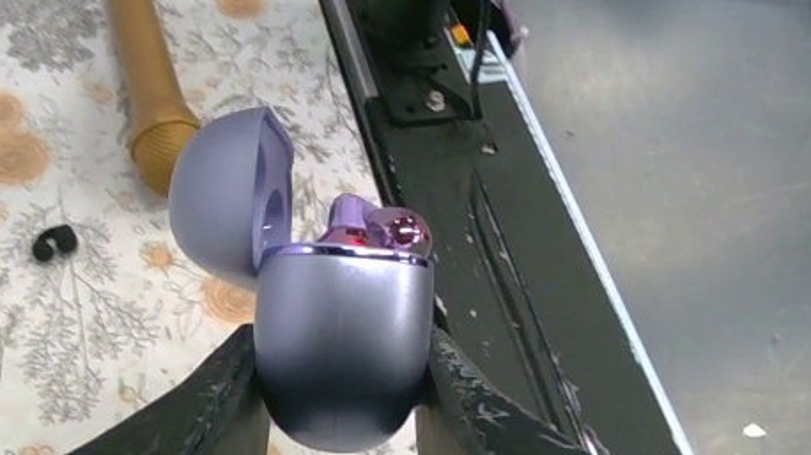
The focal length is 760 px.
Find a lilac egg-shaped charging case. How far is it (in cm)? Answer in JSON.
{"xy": [340, 293], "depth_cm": 10.5}
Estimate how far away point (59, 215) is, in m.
0.47
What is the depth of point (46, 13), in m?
0.56
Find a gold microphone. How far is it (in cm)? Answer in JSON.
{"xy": [163, 121], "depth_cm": 46.4}
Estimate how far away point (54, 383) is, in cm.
41.6
